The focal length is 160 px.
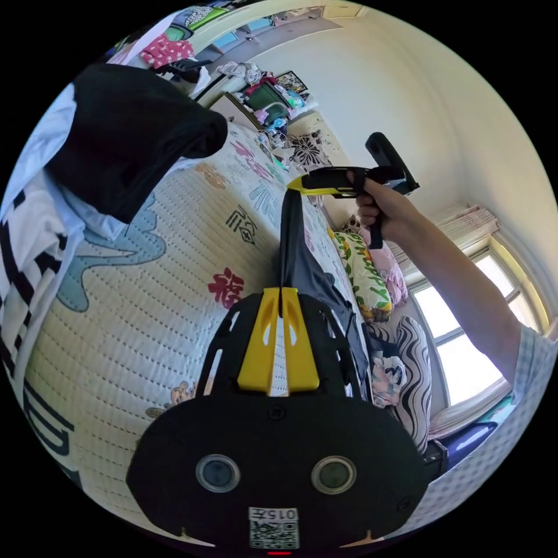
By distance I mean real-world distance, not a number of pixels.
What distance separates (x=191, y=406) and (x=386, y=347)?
44.36 inches

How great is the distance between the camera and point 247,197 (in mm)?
280

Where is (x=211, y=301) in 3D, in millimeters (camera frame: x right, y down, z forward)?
(-66, 16, 144)

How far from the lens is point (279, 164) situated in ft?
2.737

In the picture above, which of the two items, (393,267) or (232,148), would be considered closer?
(232,148)

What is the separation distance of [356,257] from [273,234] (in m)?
1.191

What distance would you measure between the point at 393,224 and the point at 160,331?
27.7 cm

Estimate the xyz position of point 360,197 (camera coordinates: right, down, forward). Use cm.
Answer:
(10.8, -12.1, 19.4)

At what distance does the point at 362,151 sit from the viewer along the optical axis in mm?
1305

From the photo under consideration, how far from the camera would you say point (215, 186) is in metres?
0.206

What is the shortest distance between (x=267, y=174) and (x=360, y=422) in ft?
2.056

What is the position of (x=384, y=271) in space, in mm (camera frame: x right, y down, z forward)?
(840, -113, 1189)

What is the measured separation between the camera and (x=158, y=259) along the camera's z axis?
0.111 metres

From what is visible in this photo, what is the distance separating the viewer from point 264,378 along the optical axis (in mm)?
62

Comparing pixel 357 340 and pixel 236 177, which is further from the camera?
pixel 357 340

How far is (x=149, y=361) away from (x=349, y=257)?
1.401 metres

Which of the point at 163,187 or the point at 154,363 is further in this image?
the point at 163,187

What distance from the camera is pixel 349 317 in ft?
1.863

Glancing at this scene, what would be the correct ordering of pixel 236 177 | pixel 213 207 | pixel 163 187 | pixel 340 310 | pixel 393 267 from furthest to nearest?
pixel 393 267 > pixel 340 310 > pixel 236 177 > pixel 213 207 > pixel 163 187

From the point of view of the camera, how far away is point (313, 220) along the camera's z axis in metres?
0.851

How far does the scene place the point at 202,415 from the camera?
4.2 cm

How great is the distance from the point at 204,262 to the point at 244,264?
0.197 ft

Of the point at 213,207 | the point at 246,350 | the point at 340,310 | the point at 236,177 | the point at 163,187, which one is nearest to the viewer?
the point at 246,350
